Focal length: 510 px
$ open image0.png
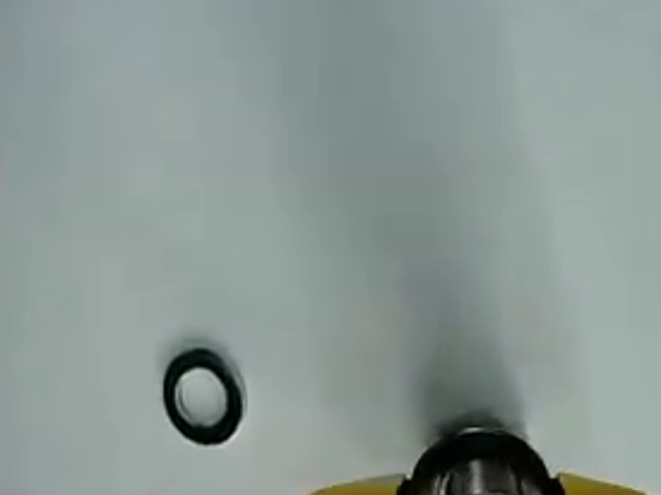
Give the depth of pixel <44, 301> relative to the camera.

210 millimetres.

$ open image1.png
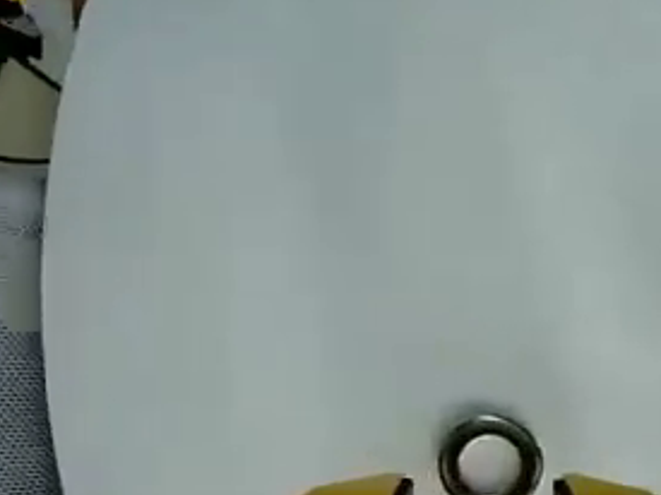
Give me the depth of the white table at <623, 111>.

178 millimetres.

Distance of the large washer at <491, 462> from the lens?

158 millimetres.

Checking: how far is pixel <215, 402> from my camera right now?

198 millimetres.

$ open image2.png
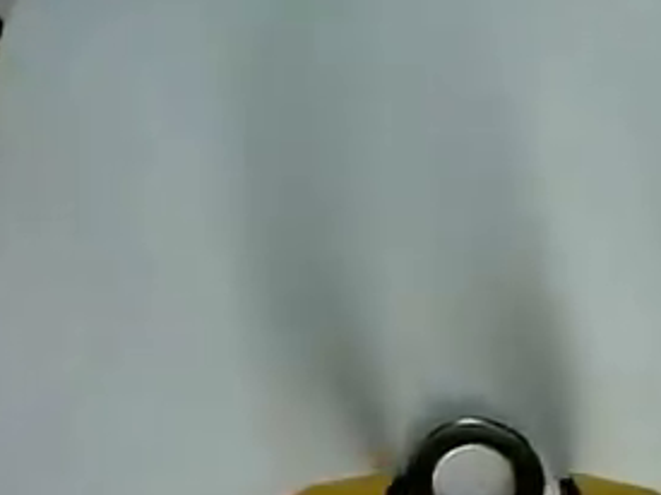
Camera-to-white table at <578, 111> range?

137 millimetres.

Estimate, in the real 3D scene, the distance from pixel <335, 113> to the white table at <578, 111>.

75 millimetres.

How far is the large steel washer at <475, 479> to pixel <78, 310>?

142 millimetres.

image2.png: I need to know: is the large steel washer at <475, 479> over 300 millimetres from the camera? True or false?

False.

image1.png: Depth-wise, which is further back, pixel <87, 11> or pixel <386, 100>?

Pixel <87, 11>.

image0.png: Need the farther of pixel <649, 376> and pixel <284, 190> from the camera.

Pixel <284, 190>.

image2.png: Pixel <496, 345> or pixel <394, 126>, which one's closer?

Pixel <496, 345>.

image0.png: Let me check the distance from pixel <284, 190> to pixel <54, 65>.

165 millimetres.

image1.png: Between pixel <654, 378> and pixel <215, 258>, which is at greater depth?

Pixel <215, 258>.

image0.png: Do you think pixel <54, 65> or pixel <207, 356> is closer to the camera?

Pixel <207, 356>.

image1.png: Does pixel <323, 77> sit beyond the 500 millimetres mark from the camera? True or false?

False.

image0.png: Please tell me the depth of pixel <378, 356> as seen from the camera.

167 millimetres.

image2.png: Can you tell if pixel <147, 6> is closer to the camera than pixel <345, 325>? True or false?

False.

